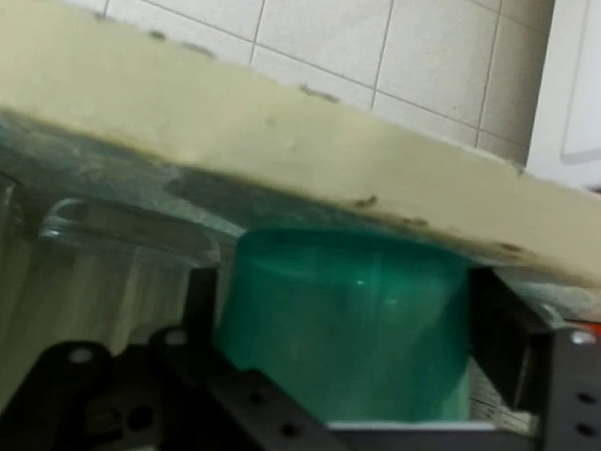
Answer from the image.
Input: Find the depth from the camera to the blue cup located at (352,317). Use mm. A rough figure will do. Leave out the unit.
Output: 133
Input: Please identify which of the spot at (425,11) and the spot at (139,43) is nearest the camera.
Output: spot at (139,43)
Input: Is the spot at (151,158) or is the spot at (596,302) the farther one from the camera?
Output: spot at (596,302)
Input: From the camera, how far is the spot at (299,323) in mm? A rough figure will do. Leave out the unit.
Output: 136
